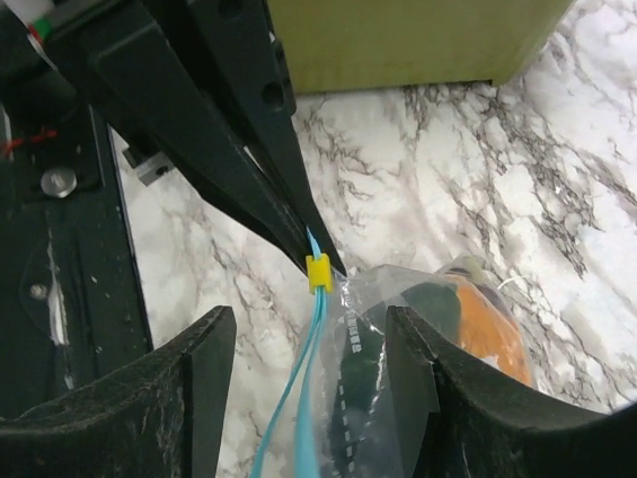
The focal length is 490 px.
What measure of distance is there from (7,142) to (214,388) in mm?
446

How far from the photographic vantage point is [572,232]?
45.4cm

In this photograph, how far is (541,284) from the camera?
0.431 metres

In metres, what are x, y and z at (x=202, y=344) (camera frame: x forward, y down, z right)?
(0.108, 0.023, -0.026)

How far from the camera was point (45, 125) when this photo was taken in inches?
18.16

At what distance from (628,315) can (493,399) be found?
43.0 centimetres

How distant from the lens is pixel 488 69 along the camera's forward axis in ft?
1.590

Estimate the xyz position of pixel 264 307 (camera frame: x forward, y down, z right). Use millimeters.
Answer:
(411, 57, -45)

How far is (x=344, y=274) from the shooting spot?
19.8cm

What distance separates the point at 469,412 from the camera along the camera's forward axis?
7.0cm

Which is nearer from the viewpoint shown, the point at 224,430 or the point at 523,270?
the point at 224,430

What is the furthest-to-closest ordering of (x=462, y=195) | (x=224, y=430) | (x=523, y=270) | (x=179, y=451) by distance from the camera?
(x=462, y=195), (x=523, y=270), (x=224, y=430), (x=179, y=451)

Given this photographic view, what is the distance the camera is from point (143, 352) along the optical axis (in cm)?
39.2

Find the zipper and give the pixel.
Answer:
[303, 453]

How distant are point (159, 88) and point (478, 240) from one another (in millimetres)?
360

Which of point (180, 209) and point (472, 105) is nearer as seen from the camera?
point (180, 209)

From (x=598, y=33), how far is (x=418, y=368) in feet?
2.021

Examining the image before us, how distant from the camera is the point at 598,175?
18.96 inches
